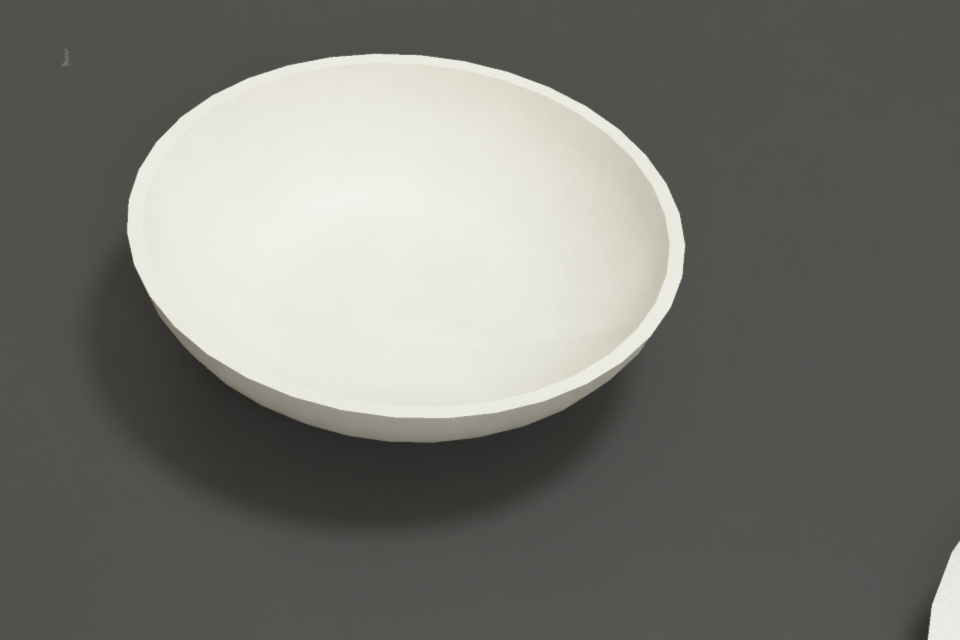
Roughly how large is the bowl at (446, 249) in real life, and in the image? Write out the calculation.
Physical span ≈ 10.8 cm
Edge pixels: (129, 239), (683, 257)
Span in the image = √((683 − 129)² + (257 − 239)²) = 554 px
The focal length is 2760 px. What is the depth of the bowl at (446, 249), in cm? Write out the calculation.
Depth = focal length × physical span ÷ span in the image = 2760 × 10.8 ÷ 554 = 53.8 cm
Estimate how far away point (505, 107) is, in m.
0.581
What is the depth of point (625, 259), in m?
0.559
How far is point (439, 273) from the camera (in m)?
0.568
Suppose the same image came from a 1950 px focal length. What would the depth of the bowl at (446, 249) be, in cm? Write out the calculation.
Depth = focal length × physical span ÷ span in the image = 1950 × 10.8 ÷ 554 = 38.0 cm
